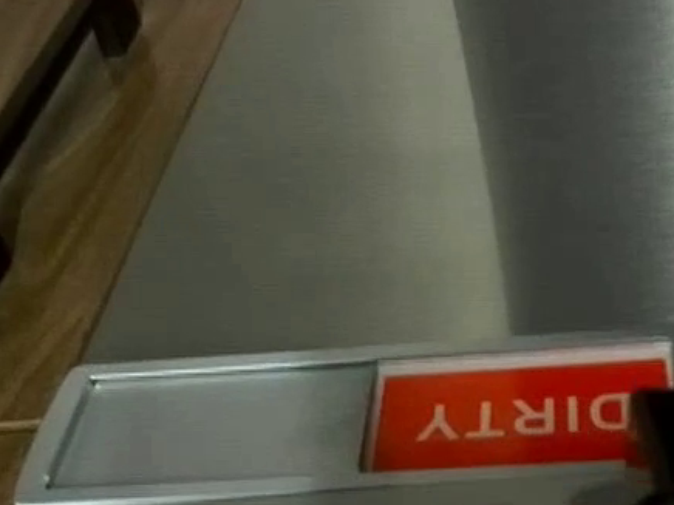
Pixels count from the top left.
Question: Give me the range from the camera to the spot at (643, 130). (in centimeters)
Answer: Somewhere near 39.0 centimeters.

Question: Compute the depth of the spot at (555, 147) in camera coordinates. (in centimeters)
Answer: 39.1 centimeters or so.

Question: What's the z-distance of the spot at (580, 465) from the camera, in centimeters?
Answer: Its depth is about 26.1 centimeters.

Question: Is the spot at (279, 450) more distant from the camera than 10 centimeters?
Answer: Yes.

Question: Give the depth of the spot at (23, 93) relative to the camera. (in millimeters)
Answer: Roughly 469 millimeters from the viewpoint.

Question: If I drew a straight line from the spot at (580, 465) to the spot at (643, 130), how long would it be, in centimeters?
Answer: Around 16.6 centimeters, point to point.

